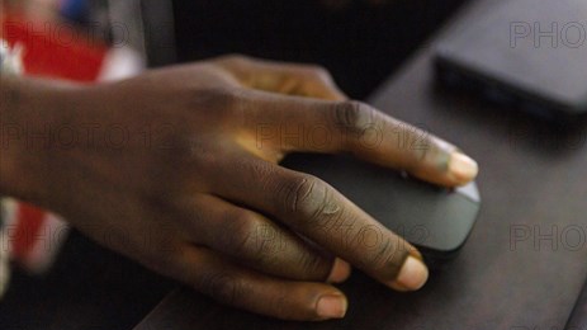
Input: Depth order question: does the computer mouse at x=399, y=202 come after the smartphone at x=572, y=29 going away from the camera?
Output: No
Input: Order pixel x=213, y=201 and pixel x=17, y=227 by distance to the camera: which is closest? Tell me briefly.
Output: Closer: pixel x=213, y=201
Input: If you stretched a string from the computer mouse at x=399, y=202 straight to the smartphone at x=572, y=29, how long would it be in millimeters? Tell me briefly.
Output: That's roughly 153 mm.
Input: For this image, determine the depth of pixel x=387, y=169. (in millimeters) Tell me briefly.
Output: Approximately 561 mm.
Input: Work out how far pixel x=512, y=67 is from the camera's viewpoint. (in millimeters) Tell me briefly.
Output: Around 624 mm.
